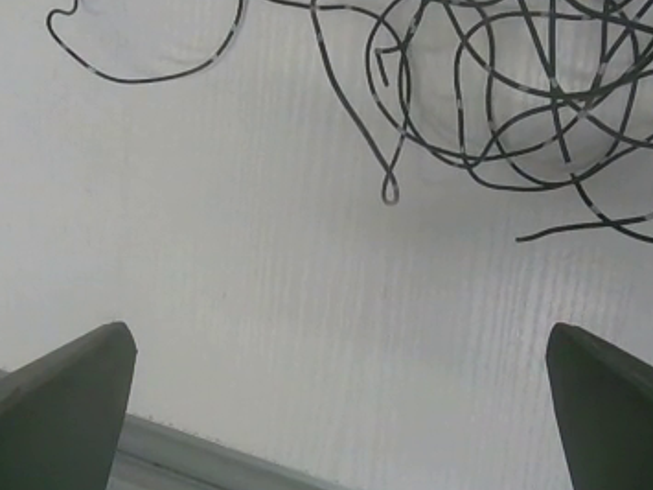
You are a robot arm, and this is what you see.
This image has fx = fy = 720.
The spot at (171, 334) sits 31.8 centimetres from the camera.
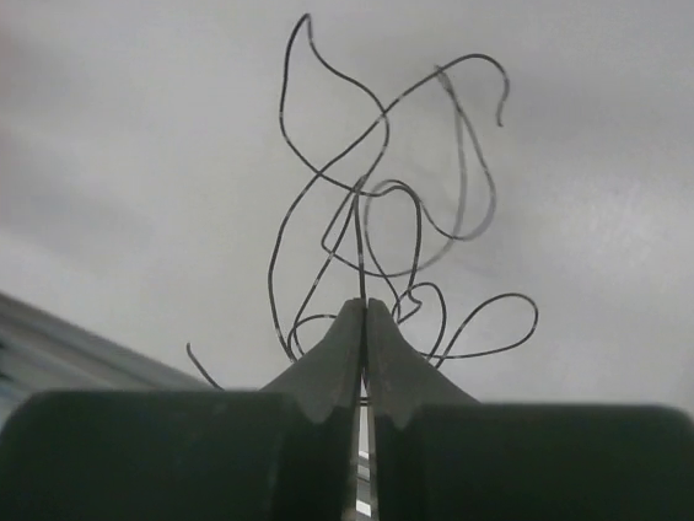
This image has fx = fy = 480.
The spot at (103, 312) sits 39.4 centimetres from the camera.
